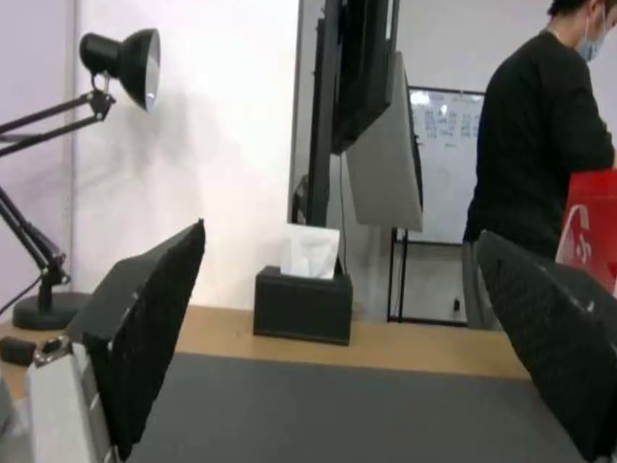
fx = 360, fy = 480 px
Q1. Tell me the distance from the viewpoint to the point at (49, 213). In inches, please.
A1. About 32.1 inches.

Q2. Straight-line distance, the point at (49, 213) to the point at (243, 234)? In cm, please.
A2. Around 44.8 centimeters, point to point.

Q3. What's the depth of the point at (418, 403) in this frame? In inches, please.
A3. Somewhere near 19.9 inches.

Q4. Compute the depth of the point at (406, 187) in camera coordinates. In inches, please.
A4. I'd say 74.9 inches.

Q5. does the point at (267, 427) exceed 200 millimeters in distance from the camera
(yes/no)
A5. Yes

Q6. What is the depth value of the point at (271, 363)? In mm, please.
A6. Maybe 590 millimeters.

